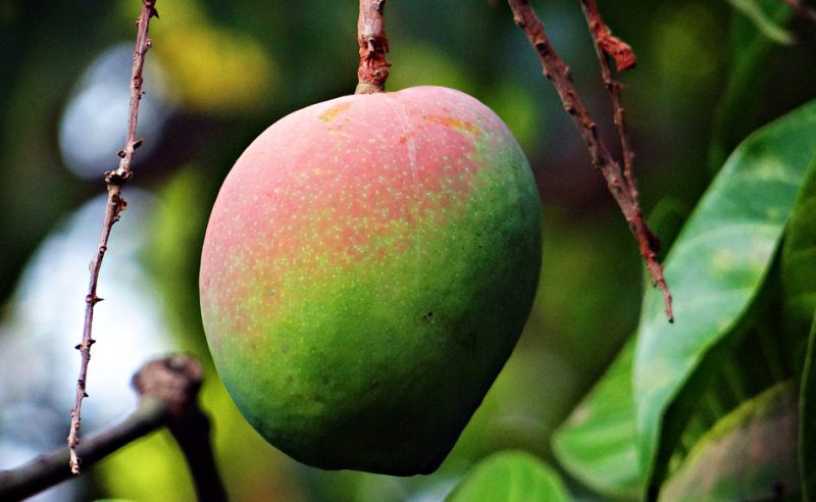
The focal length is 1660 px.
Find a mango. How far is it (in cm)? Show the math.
Location: (371, 277)
Edges: (307, 463), (439, 87)
Size in the image = √((439 − 307)² + (463 − 87)²) = 398 px
Physical size ≈ 10.3 cm
Distance from the camera = focal length × physical size ÷ size in the image = 1660 × 10.3 ÷ 398 = 43.0 cm
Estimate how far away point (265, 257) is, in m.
0.428
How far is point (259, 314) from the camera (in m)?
0.428
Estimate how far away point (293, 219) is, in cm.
42.7
